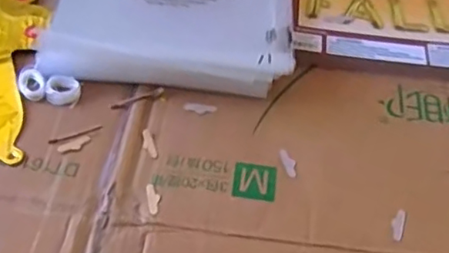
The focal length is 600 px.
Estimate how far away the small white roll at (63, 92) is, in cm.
51.8
